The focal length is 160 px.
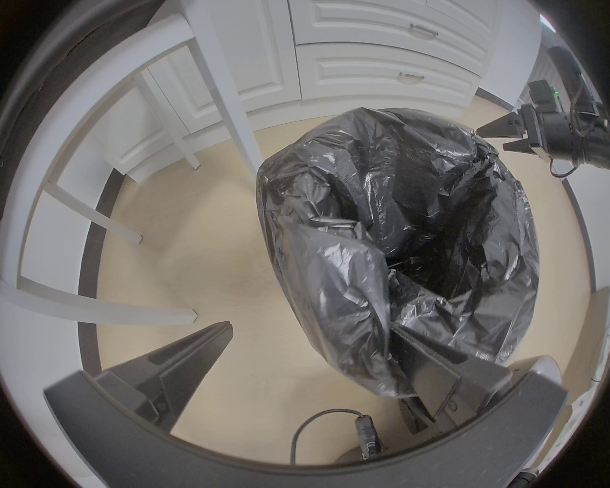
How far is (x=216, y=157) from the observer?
1.623 ft

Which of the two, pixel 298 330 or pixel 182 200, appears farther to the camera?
pixel 182 200

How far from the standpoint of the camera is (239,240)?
1.222ft

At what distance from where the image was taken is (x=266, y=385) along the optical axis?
0.862ft

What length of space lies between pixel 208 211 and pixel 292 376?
0.448 metres

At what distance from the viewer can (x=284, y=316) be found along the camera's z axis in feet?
1.009

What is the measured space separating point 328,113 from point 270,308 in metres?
0.653

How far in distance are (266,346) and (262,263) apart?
0.567 ft

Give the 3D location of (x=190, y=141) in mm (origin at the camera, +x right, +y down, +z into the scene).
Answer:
(-425, -382, 471)

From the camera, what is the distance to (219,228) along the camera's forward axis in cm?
39.0

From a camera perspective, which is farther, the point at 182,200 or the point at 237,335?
the point at 182,200

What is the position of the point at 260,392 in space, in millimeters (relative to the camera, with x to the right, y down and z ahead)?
(-90, 301, 258)

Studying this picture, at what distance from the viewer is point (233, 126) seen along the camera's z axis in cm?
18.5

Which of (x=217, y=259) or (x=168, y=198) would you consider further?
(x=168, y=198)

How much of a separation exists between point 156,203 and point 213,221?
0.318m

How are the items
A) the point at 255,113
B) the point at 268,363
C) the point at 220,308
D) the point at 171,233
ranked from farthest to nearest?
the point at 255,113 → the point at 171,233 → the point at 220,308 → the point at 268,363

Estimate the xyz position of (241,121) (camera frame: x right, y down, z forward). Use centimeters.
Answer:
(-8.8, -17.0, 18.7)

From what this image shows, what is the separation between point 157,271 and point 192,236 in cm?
15.6

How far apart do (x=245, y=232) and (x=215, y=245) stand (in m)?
0.083

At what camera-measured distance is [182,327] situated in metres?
0.313

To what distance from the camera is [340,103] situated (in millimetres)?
463

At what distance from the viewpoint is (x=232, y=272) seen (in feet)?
1.141

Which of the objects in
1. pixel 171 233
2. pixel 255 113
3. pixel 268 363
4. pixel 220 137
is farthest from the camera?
pixel 220 137
